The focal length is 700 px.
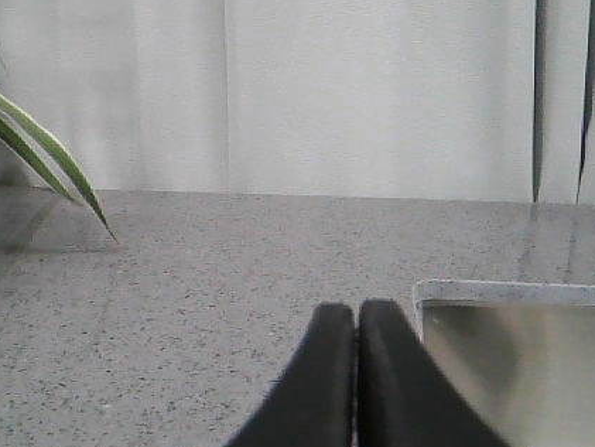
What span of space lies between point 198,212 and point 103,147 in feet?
0.396

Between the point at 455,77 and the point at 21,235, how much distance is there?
14.55 inches

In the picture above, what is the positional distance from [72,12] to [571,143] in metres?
0.443

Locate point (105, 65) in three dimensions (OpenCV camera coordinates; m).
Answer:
(-0.168, -0.138, 0.605)

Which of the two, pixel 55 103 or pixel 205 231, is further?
pixel 55 103

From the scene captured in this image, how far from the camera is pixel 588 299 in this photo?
17.91 inches

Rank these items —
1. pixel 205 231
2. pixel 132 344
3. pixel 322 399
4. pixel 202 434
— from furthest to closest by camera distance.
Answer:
pixel 205 231 > pixel 132 344 > pixel 202 434 > pixel 322 399

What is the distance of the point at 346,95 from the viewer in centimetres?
59.6

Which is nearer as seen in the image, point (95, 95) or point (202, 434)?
point (202, 434)

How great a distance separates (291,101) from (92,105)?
17.8 cm

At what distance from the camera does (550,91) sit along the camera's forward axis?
0.580 meters

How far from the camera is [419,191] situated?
620 mm

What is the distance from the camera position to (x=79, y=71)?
1.998 feet

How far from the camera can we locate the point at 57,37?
601 mm

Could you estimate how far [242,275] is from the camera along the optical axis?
1.536 ft

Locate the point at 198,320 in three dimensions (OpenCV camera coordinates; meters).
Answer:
(-0.057, 0.056, 0.411)

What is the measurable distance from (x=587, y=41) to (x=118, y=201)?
1.372 ft

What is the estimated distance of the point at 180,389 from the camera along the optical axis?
347 mm

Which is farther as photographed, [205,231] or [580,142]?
[580,142]

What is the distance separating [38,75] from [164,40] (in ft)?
0.389

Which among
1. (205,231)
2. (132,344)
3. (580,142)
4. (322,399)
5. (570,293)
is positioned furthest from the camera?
(580,142)

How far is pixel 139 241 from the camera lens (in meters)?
0.524

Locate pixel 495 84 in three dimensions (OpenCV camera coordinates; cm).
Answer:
(16.8, -11.9, 58.2)
